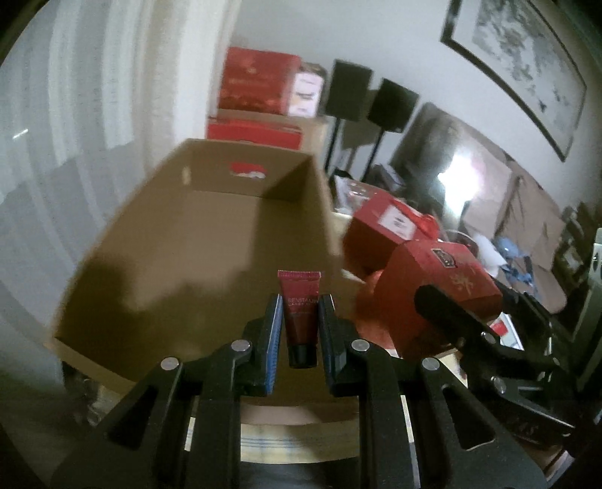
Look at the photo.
### I'm wondering how far the spot at pixel (x=313, y=239) is from the spot at pixel (x=333, y=54). Report lengths in mm. Format: JSON
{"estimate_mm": 970}

### I'm wondering how far the spot at pixel (x=121, y=314) is from the spot at pixel (x=375, y=58). Report lengths in mm. Format: JSON
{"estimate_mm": 1222}

### I'm wondering how far the spot at pixel (x=129, y=302) is from the spot at pixel (x=287, y=213). Report lengths in mm. Format: JSON
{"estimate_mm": 302}

### Which lies at the greater depth: the spot at pixel (x=287, y=213) or the spot at pixel (x=382, y=312)? Format: JSON
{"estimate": "spot at pixel (x=287, y=213)"}

